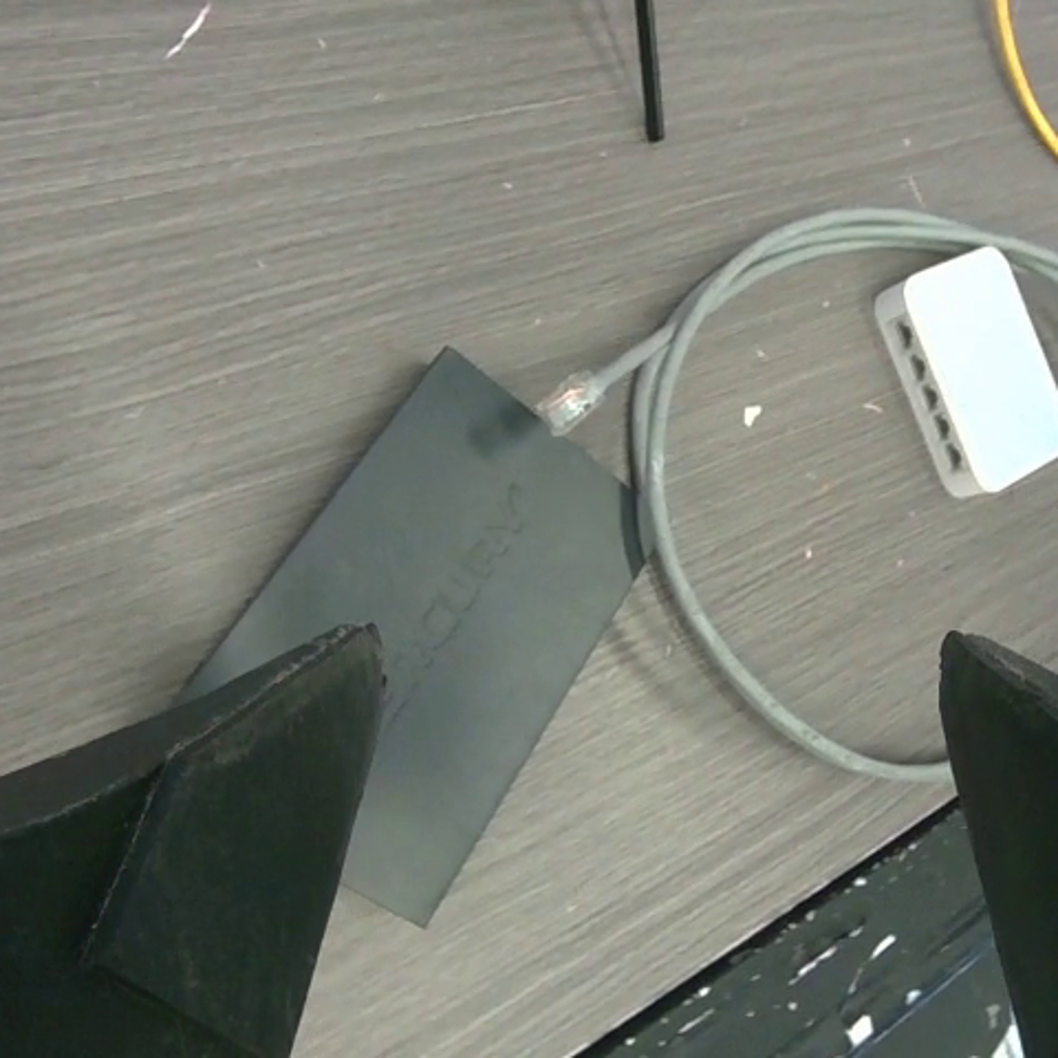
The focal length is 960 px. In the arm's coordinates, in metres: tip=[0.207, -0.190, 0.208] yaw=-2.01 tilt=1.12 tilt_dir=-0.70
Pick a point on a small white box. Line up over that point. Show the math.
Small white box: pixel (951, 318)
Going straight down, the gripper lands at: (414, 678)
Offset right in the picture ≈ 0.229 m
Offset up in the picture ≈ 0.163 m
Picture right, in the arm's axes = (cos(yaw), sin(yaw)) = (cos(-2.01), sin(-2.01)) = (-0.425, -0.905)
Picture up, in the arm's axes = (-sin(yaw), cos(yaw)) = (0.905, -0.425)
Move = offset right * picture right + offset up * picture up = 0.229 * (-0.425, -0.905) + 0.163 * (0.905, -0.425) = (0.050, -0.277) m
Goal = tip + move = (0.207, -0.190) + (0.050, -0.277) = (0.257, -0.467) m
Distance to move = sqrt(0.050^2 + (-0.277)^2) = 0.281 m
Already lined up (within 0.02 m)? 0.281 >= 0.02, so no
